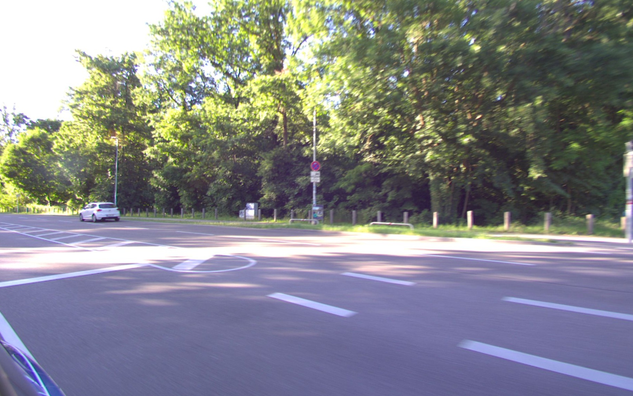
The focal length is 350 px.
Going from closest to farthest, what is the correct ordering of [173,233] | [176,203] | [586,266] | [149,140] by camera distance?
[586,266] < [173,233] < [176,203] < [149,140]

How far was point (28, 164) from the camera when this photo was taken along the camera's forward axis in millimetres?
52024

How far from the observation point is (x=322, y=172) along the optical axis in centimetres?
2391

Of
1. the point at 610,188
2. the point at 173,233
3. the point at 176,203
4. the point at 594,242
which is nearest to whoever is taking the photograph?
the point at 594,242

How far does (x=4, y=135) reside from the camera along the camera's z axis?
6754 centimetres

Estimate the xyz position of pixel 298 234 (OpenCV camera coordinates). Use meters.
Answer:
(-0.77, 1.55, 15.29)

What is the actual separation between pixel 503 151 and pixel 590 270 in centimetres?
1429

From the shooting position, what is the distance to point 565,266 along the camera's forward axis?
7589 millimetres

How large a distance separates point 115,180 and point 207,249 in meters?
35.6

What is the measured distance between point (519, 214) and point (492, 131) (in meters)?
5.06

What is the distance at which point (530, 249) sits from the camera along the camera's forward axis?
33.9 ft

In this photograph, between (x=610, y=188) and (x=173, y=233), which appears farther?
(x=610, y=188)

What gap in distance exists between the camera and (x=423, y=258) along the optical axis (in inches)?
343

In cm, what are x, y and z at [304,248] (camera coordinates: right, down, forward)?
(-37, 151, 1060)

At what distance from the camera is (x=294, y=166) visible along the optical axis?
26.5 meters

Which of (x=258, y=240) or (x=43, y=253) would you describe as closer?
(x=43, y=253)

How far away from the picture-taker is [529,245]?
11010 mm

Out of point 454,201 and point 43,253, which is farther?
point 454,201

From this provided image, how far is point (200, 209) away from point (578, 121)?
31524 millimetres

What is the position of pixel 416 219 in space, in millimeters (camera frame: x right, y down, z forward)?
(5466, 1156, 19261)

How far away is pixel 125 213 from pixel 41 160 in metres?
42.7

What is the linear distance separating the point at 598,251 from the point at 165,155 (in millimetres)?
32921

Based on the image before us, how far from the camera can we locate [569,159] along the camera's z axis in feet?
52.5
